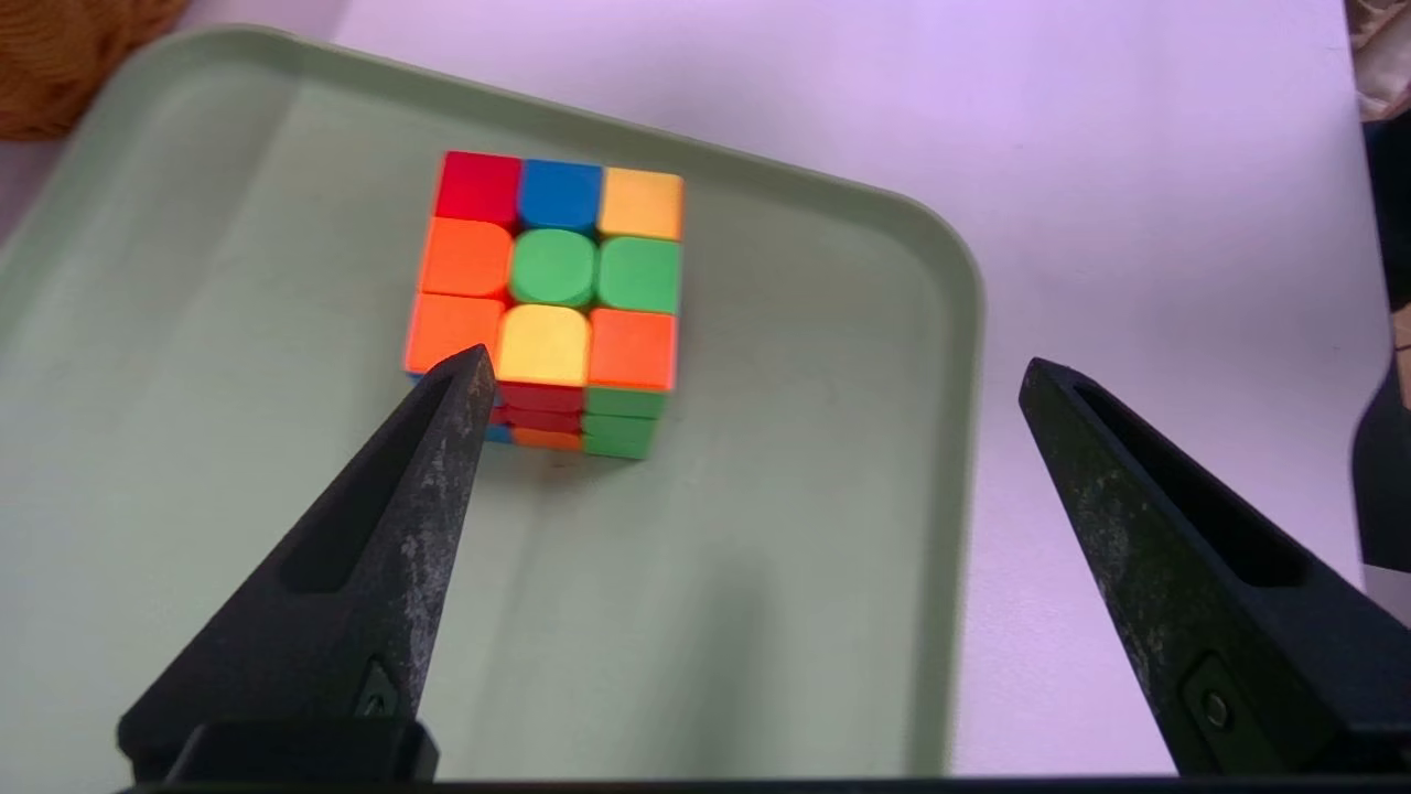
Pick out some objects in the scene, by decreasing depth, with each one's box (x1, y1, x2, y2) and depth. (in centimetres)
- green tray: [0, 28, 982, 791], 19.9 cm
- colorful puzzle cube: [405, 151, 683, 459], 15.7 cm

